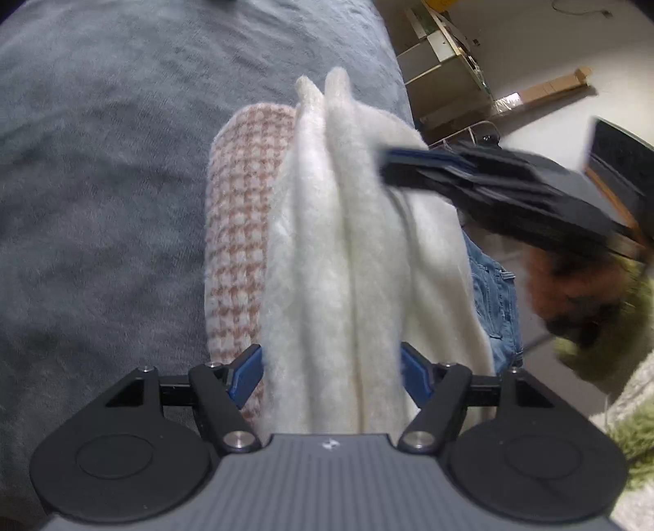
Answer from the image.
Could you check which is nearer to the camera, pixel column 254, row 251 or pixel column 195, row 162?
a: pixel column 254, row 251
b: pixel column 195, row 162
=> a
Pixel column 526, row 324 and pixel column 227, row 476: which one is nearer to the camera?
a: pixel column 227, row 476
b: pixel column 526, row 324
=> a
depth of pixel column 480, row 128
a: 62.2 cm
b: 135.8 cm
c: 28.5 cm
d: 296.5 cm
=> b
How far does the camera sit from pixel column 110, row 396?
a: 13.8 cm
b: 7.1 cm
=> b
From pixel column 254, row 251, how far is pixel column 257, row 266? Answer in centimetres.
=> 1.1 cm.
